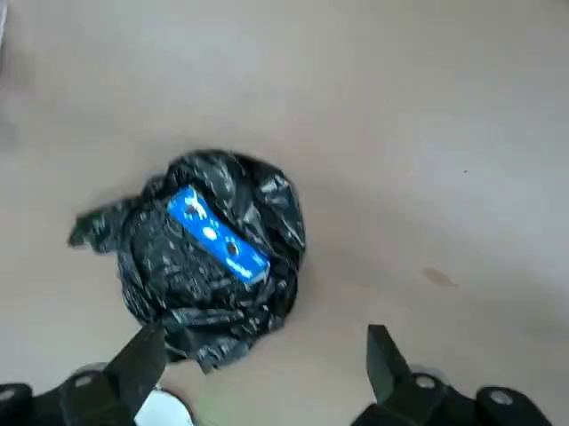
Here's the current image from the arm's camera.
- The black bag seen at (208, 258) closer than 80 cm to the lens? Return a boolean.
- True
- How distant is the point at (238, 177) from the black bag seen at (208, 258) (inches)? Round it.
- Around 8 in.
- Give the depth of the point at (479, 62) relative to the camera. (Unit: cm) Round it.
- Around 52 cm.
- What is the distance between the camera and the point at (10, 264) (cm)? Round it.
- Around 63 cm.
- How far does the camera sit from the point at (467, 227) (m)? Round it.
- Around 0.60 m.
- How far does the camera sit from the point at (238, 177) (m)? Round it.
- Around 0.47 m.
